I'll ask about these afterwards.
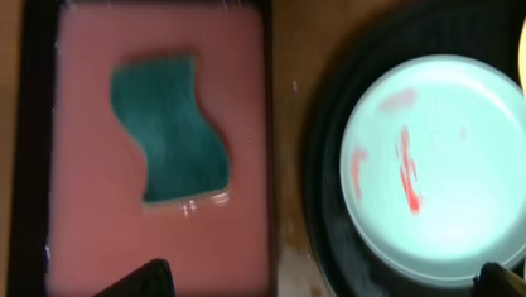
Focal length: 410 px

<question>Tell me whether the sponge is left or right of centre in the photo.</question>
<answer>left</answer>
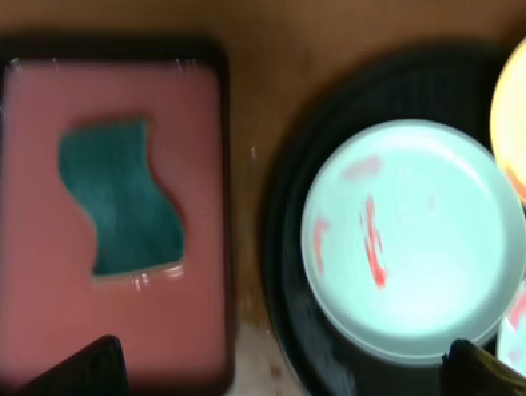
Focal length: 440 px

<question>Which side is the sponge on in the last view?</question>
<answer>left</answer>
